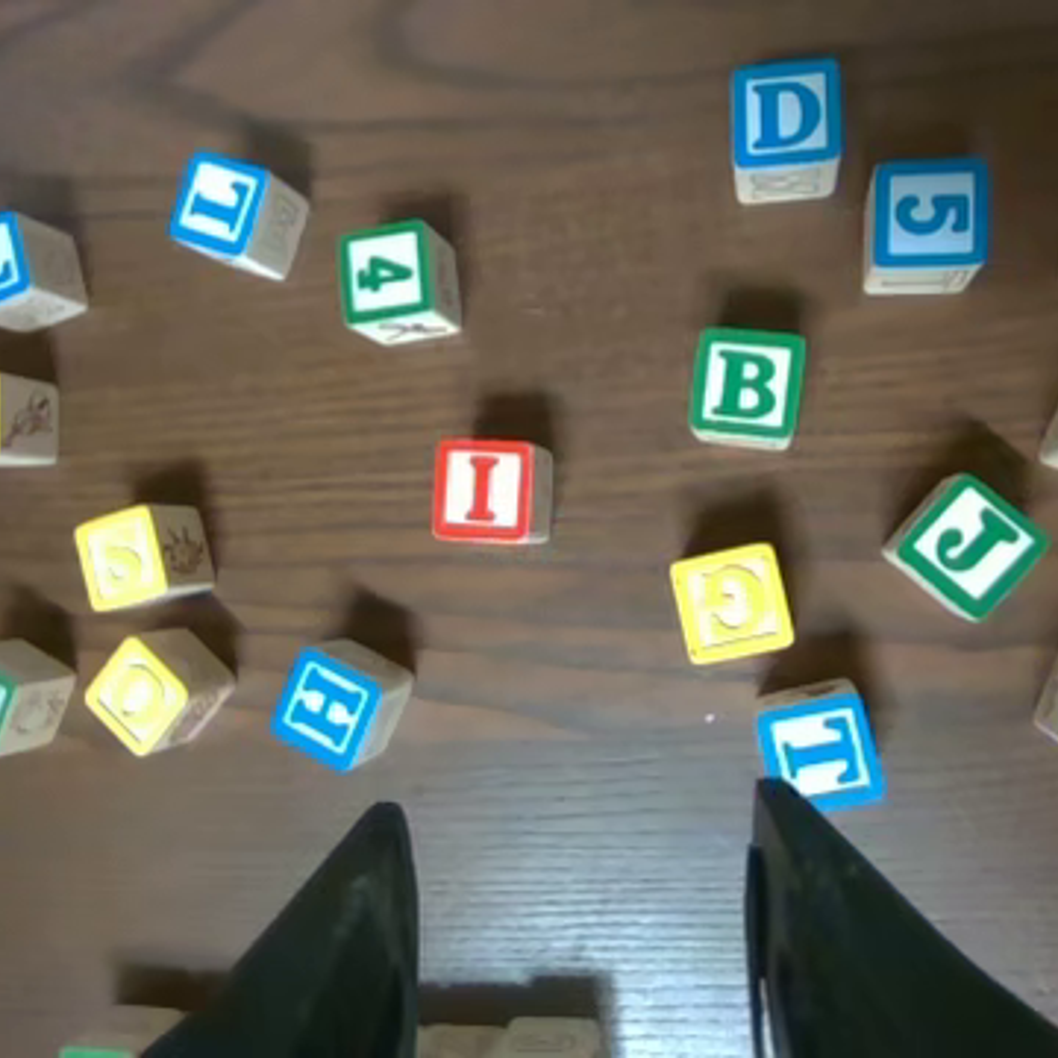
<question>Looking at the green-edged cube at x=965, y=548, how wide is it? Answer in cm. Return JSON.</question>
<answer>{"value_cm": 3.2}</answer>
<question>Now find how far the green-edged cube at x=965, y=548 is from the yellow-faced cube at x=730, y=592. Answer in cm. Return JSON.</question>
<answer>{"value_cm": 6.5}</answer>
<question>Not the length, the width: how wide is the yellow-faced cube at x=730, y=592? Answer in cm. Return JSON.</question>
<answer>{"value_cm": 3.0}</answer>
